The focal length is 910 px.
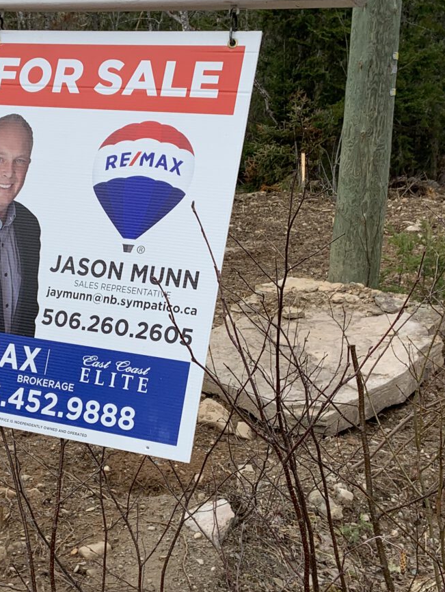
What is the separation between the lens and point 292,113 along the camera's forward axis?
14.5 meters

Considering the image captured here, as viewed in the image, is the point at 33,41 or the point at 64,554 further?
the point at 64,554

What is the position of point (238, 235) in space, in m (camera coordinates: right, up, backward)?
(0.15, 0.58, -8.87)

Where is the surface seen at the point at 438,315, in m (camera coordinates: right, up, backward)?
(1.21, -0.11, -5.28)

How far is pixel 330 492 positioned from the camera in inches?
143

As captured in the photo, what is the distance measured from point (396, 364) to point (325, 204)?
22.6 feet

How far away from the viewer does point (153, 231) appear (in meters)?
1.79

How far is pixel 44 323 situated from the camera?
72.5 inches

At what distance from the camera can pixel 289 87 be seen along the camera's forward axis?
15.4 m

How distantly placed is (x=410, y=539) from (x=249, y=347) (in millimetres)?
1522

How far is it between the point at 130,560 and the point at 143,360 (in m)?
1.56

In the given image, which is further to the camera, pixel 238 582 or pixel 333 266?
pixel 333 266

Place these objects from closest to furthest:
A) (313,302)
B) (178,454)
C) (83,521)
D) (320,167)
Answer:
(178,454) → (83,521) → (313,302) → (320,167)

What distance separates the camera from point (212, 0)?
1819 millimetres

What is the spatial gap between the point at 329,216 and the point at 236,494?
23.2ft

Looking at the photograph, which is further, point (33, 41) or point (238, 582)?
point (238, 582)

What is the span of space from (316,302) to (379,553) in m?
3.03

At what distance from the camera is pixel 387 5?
5.80m

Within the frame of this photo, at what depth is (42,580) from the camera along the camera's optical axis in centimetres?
296

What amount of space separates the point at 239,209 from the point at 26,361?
9.07 metres

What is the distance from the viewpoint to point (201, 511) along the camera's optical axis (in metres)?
3.36

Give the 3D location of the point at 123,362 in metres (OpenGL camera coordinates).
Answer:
(-0.20, -0.13, -1.77)

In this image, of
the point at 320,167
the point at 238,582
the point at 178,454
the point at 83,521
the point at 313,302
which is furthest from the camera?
the point at 320,167
